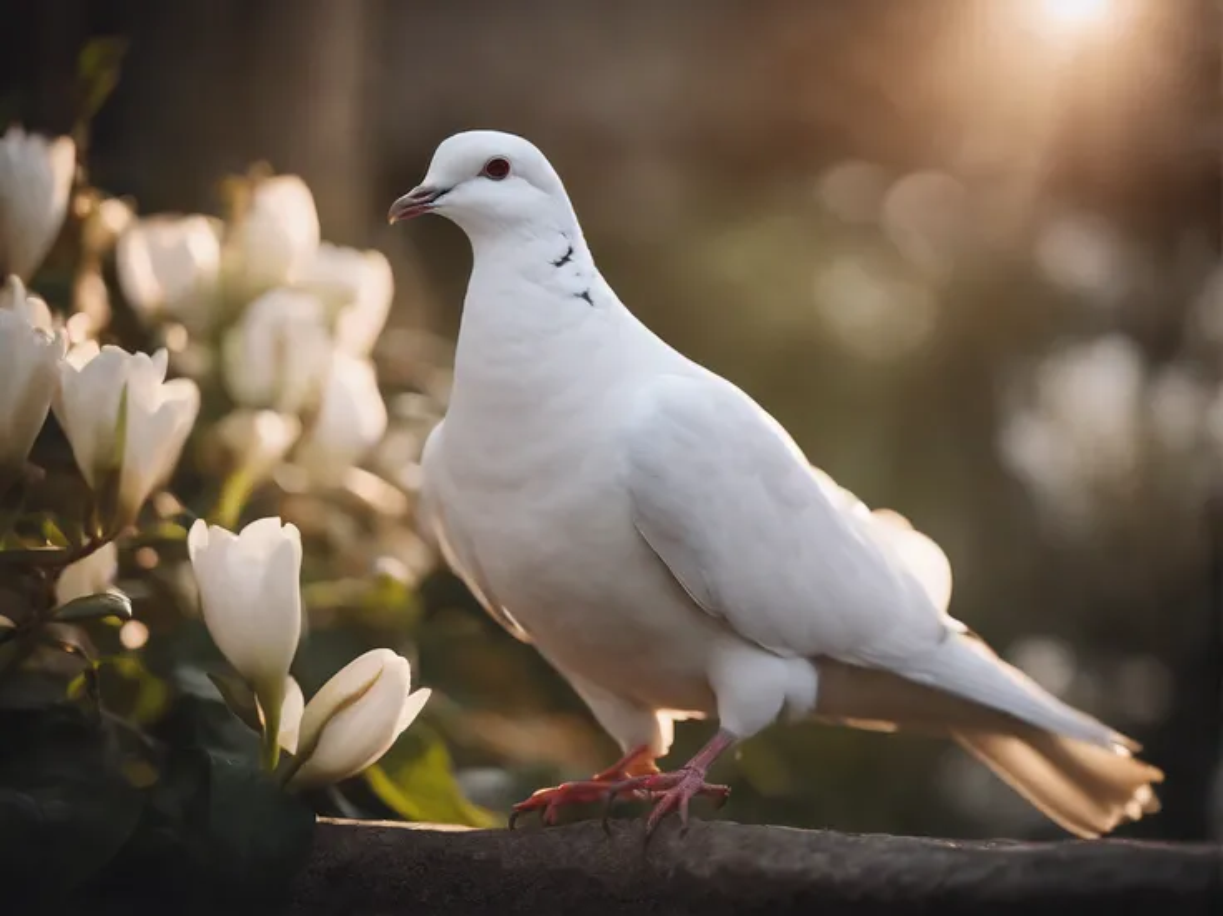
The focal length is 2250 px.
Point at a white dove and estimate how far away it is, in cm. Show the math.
Location: (695, 531)
Endpoints: (389, 218), (1107, 830)
Apparent size = √((1107 − 389)² + (830 − 218)²) = 943 px
Actual size ≈ 28.0 cm
Depth = focal length × actual size ÷ apparent size = 2250 × 28.0 ÷ 943 = 66.8 cm
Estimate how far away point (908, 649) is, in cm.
70.4
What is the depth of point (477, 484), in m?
0.660
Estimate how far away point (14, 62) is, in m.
0.687
